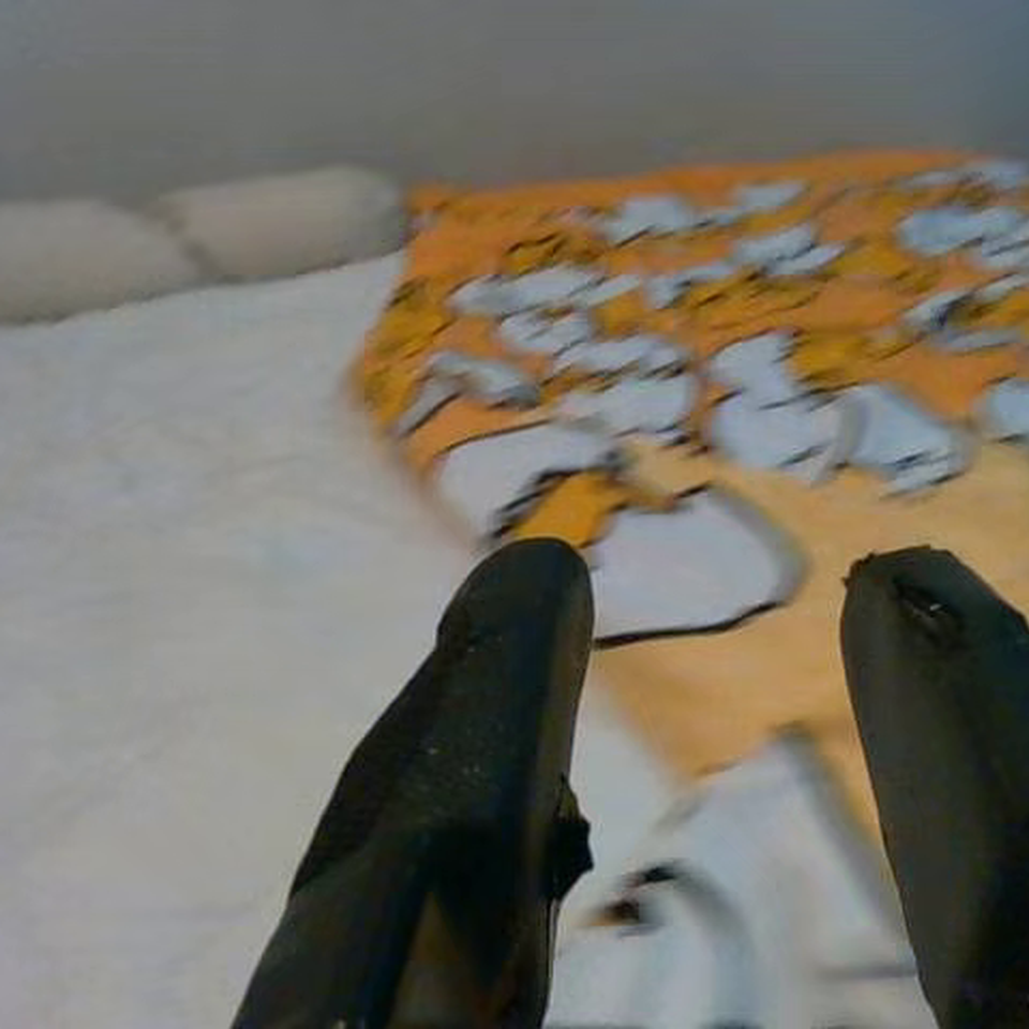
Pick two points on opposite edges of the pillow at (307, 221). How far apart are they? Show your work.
Actual size ≈ 25.6 cm
Edge pixels: (183, 239), (401, 208)
Size in the image = √((401 - 183)² + (239 - 208)²) = 220 px
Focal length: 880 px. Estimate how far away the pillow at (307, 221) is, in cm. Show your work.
Depth = focal length · actual size / size in the image = 880 · 25.6 / 220 = 102.4 cm
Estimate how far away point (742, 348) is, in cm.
72.1
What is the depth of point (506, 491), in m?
0.51
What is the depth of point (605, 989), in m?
0.27
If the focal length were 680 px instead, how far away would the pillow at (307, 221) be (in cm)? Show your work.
Depth = focal length · actual size / size in the image = 680 · 25.6 / 220 = 79.1 cm
